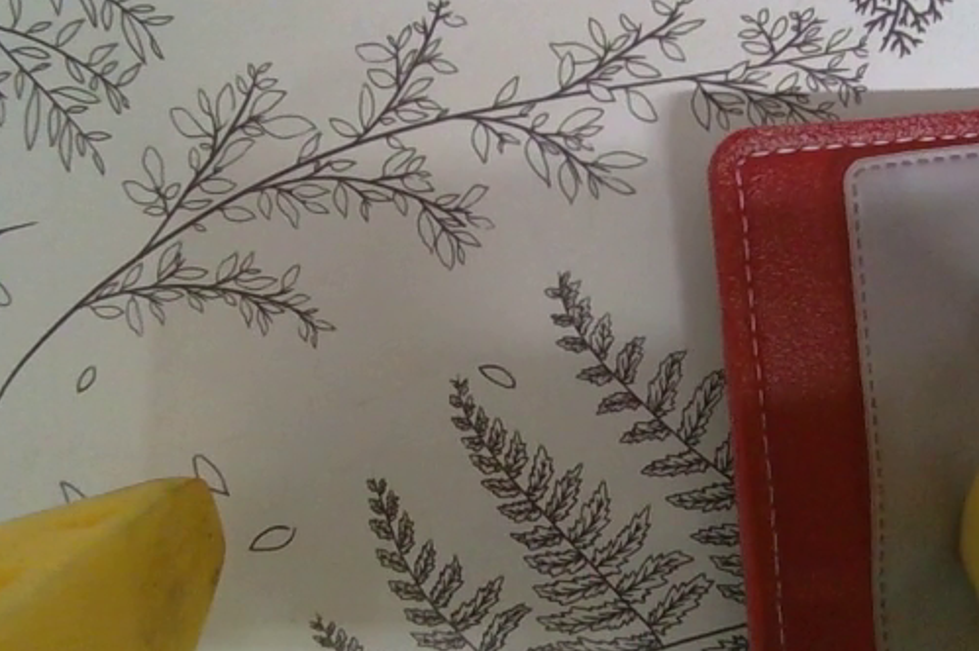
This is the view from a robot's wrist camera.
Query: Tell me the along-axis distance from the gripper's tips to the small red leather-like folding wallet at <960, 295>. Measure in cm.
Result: approximately 1.2cm
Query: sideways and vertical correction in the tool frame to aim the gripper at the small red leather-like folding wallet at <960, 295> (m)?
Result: right by 0.045m and up by 0.023m
